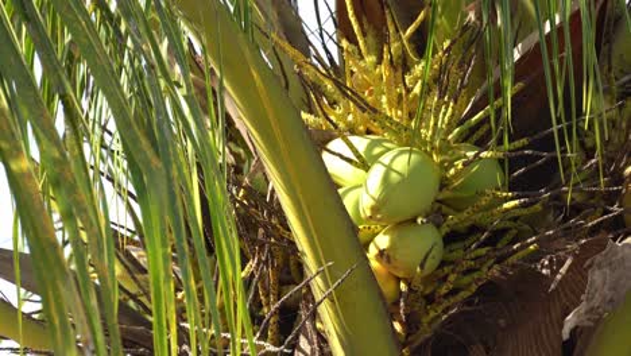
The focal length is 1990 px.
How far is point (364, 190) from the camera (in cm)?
432.6
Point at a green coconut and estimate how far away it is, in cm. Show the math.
Location: (399, 186)
Endpoints: (364, 217), (430, 159)
Apparent size = √((430 - 364)² + (217 - 159)²) = 88 px
True size ≈ 19.0 cm
Depth = focal length × true size / apparent size = 1990 × 19.0 / 88 = 429.7 cm
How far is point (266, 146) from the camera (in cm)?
406.9
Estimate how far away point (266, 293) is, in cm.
450.6
